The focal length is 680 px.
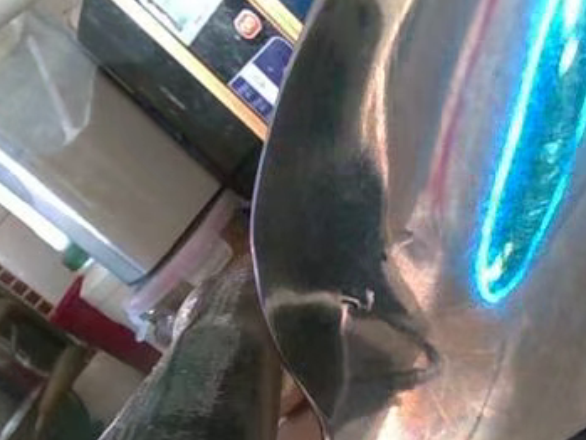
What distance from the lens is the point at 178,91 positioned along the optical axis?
472mm

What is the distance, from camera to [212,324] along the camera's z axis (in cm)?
7.9

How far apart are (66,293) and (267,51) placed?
528 millimetres

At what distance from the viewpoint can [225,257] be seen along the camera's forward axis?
51.2 cm

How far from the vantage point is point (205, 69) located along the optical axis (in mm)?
421

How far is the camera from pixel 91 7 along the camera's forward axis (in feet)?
1.482

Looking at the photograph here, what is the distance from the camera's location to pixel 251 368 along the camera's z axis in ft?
0.245

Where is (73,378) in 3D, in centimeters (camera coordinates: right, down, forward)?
(-24.0, 17.4, 73.4)

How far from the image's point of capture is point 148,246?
20.81 inches

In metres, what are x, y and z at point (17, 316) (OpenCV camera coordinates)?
(-0.305, 0.108, 0.753)

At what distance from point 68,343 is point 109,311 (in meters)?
0.128

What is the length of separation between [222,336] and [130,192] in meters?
0.468

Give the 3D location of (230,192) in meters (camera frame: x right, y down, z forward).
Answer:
(-0.050, -0.022, 0.551)

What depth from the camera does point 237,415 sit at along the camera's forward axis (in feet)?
0.223

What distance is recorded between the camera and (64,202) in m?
0.520

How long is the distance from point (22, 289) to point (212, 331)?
888mm
